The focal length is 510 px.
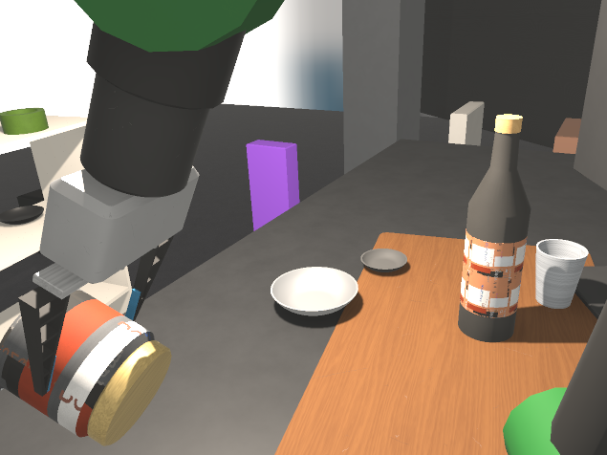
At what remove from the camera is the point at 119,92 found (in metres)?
0.253

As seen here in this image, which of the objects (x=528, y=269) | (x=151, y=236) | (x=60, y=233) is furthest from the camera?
(x=528, y=269)

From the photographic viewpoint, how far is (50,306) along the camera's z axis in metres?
0.297

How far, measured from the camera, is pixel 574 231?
102.4cm

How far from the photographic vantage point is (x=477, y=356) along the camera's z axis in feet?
2.232

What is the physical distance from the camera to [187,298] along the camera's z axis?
851 mm

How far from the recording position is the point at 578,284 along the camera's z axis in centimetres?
81.7

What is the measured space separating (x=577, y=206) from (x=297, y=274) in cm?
69.0

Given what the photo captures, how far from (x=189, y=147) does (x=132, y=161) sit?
32 mm

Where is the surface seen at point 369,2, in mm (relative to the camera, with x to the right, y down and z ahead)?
(322, -1101, 2517)

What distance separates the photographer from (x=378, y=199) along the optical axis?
4.074ft

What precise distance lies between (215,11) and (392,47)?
2508mm

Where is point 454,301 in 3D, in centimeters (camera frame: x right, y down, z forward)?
(23.6, 11.6, 80.5)

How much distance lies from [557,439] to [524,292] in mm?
477

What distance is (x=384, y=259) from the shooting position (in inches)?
36.93

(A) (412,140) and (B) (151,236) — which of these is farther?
(A) (412,140)

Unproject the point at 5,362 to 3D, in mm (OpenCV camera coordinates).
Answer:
(-200, 91, 346)

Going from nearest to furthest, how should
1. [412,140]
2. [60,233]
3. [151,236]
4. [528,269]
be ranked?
[60,233] → [151,236] → [528,269] → [412,140]

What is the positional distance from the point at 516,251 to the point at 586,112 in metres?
0.430

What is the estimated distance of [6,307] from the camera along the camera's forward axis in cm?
214.4

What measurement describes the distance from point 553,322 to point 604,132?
0.351m

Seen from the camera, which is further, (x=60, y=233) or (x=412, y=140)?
(x=412, y=140)
